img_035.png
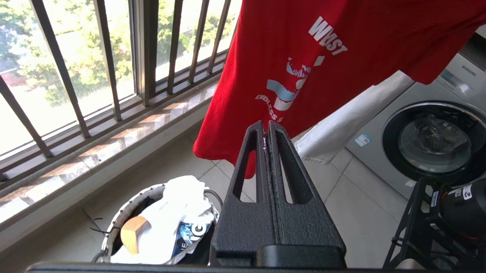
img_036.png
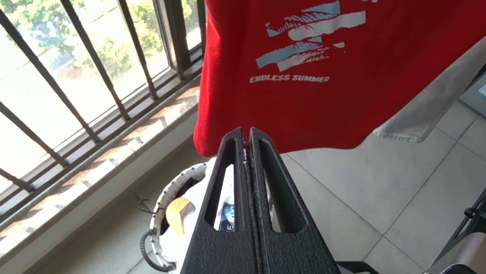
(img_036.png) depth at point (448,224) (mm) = 1251
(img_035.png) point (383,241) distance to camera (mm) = 1381
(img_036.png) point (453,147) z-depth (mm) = 1413
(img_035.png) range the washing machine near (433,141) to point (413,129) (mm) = 132
